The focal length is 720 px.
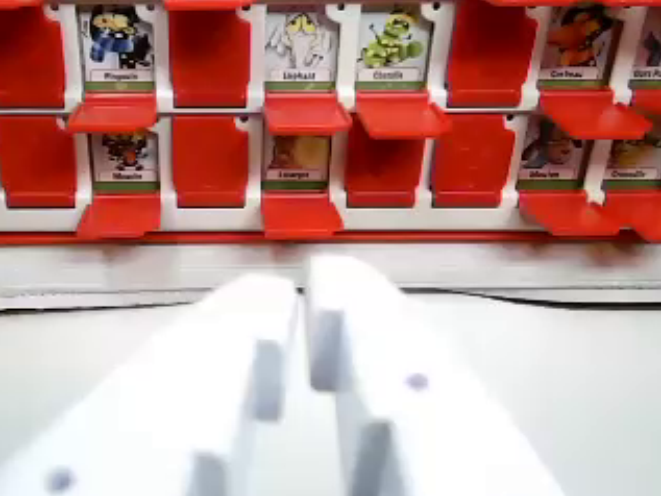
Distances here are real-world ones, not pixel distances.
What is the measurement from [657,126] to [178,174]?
176 millimetres

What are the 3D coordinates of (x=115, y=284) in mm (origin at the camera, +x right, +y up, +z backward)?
(-84, -15, -275)

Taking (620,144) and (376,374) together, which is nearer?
(376,374)

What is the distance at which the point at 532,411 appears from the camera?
0.931 feet

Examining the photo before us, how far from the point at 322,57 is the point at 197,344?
0.621ft

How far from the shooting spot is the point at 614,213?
277 millimetres

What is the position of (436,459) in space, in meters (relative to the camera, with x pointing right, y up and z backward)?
(0.009, -0.019, -0.068)

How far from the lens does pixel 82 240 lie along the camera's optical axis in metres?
0.270

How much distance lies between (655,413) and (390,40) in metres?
0.168

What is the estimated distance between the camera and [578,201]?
0.926ft

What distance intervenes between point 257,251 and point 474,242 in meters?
0.085

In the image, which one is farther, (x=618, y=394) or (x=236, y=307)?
(x=618, y=394)

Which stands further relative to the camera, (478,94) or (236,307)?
(478,94)

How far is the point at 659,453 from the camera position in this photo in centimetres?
28.5

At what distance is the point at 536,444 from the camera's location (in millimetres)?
280

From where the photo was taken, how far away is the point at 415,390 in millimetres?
78

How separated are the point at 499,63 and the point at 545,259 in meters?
0.083

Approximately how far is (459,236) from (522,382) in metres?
0.059

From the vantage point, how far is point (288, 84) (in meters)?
0.257

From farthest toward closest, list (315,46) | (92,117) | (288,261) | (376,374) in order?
(288,261) → (315,46) → (92,117) → (376,374)

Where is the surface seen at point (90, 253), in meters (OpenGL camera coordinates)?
(-0.093, -0.002, -0.271)

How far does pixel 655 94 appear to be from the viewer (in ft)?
0.882

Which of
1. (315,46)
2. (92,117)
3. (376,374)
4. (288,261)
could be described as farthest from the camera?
(288,261)
